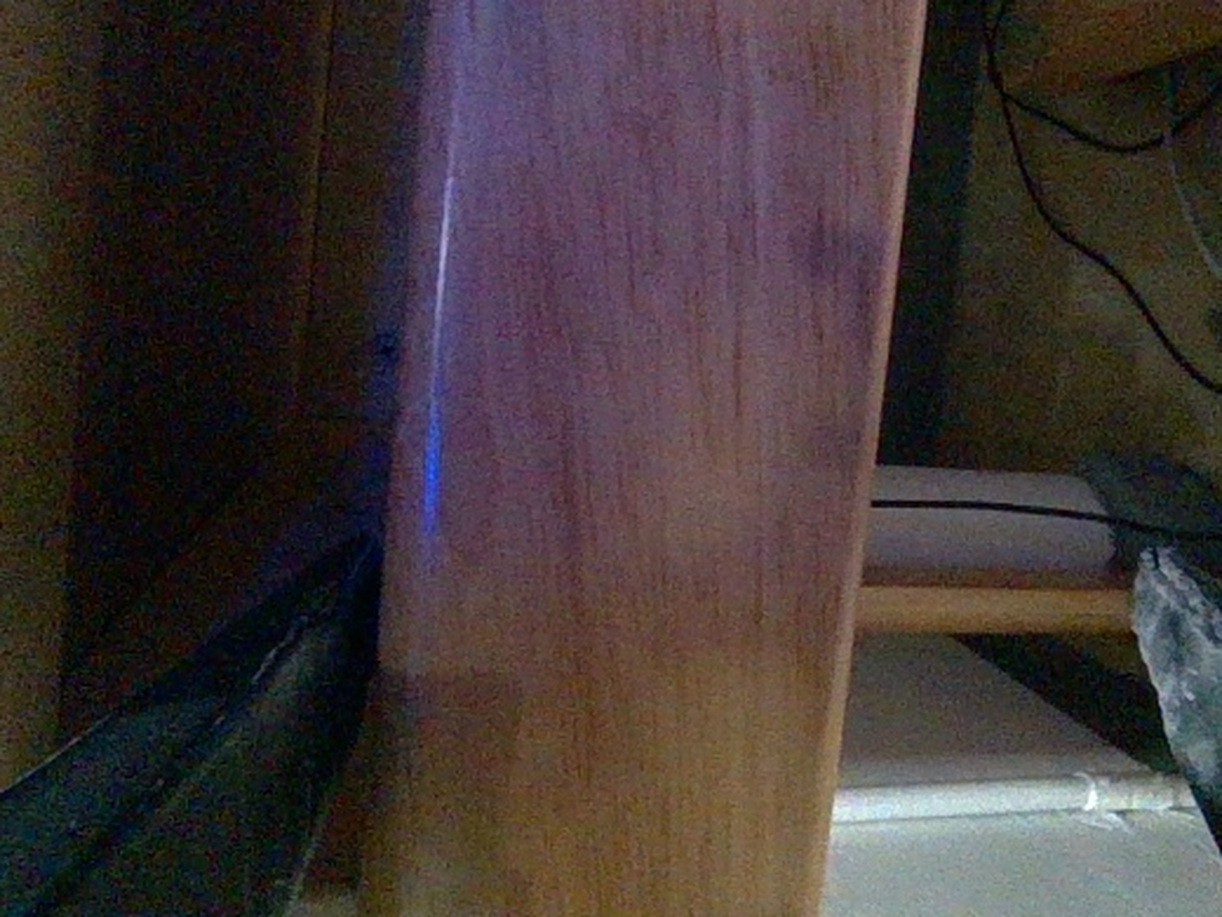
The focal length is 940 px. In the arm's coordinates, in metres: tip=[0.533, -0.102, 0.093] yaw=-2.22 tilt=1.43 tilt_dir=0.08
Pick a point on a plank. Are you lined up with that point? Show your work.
Plank: pixel (649, 389)
Going straight down, the gripper lands at: (755, 575)
Gap right in the image ≈ 0.022 m (as if seen from straight overhead; perspective puts the point's pixel left of the landing spot)
Gap up in the image ≈ 0.013 m
Image right, in the arm's axes = (cos(yaw), sin(yaw)) = (cos(-2.22), sin(-2.22)) = (-0.605, -0.797)
Image up, in the arm's axes = (-sin(yaw), cos(yaw)) = (0.797, -0.605)
Move = gap right × image right + gap up × image up = 0.022 × (-0.605, -0.797) + 0.013 × (0.797, -0.605) = (-0.003, -0.025) m
Target = tip + move = (0.533, -0.102) + (-0.003, -0.025) = (0.530, -0.127) m
Distance to move = √((-0.003)² + (-0.025)²) = 0.025 m
Lined up (within 0.02 m)? 0.025 ≥ 0.02, so no
